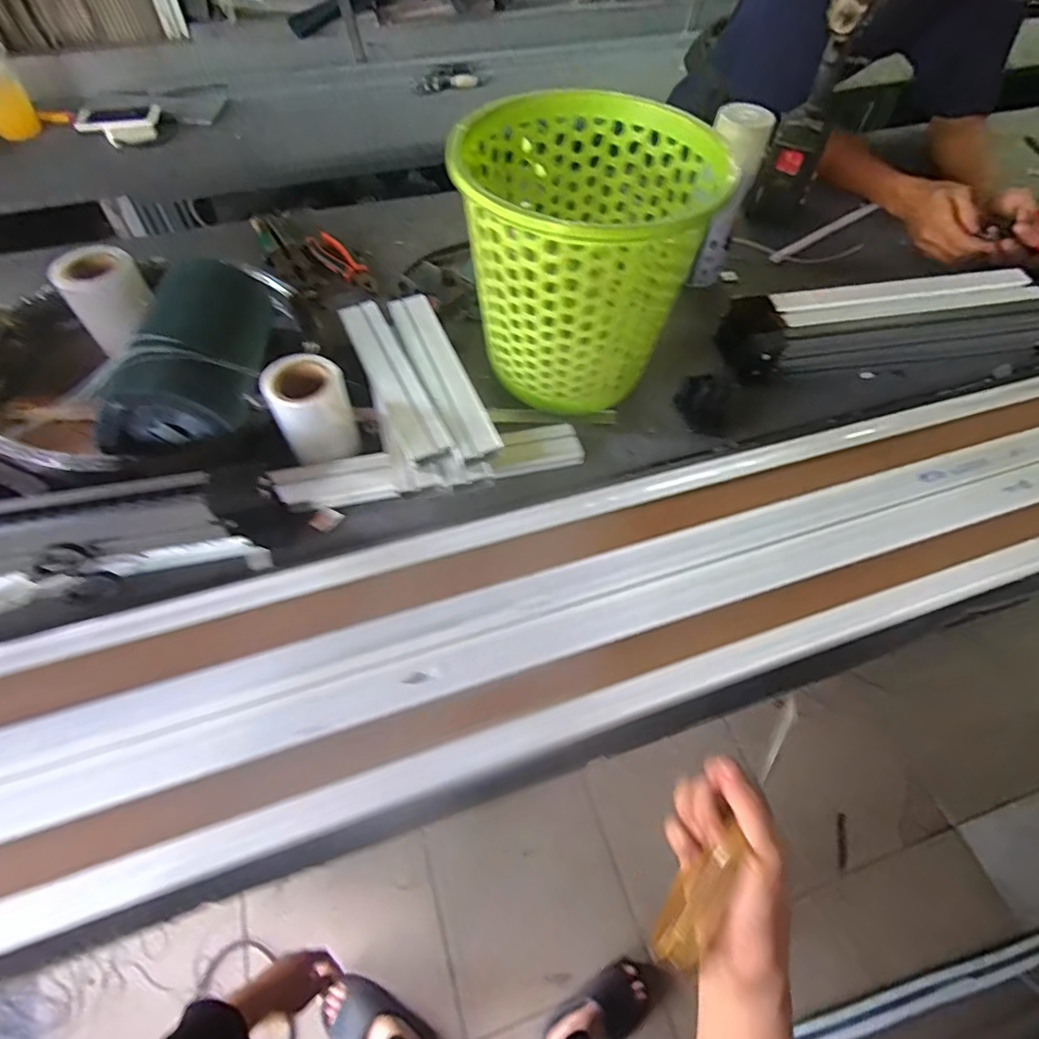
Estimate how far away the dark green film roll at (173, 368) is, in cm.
58.5
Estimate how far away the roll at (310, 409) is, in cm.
56.3
